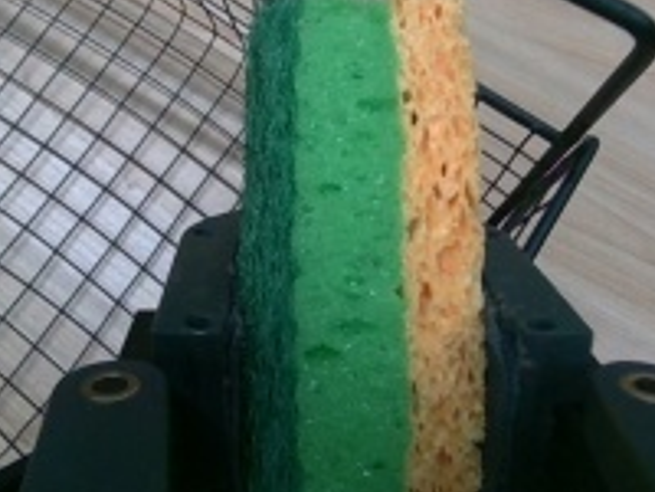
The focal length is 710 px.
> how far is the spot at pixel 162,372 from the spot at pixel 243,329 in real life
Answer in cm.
That's roughly 1.1 centimetres.
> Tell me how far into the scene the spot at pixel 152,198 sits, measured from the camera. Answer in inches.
That's 8.9 inches.
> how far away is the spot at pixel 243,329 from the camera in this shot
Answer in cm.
Looks like 8.1 centimetres.
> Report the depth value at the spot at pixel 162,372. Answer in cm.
I'd say 7.6 centimetres.
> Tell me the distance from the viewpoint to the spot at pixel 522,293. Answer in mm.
Maybe 84 millimetres.
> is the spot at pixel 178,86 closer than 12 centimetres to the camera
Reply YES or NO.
NO
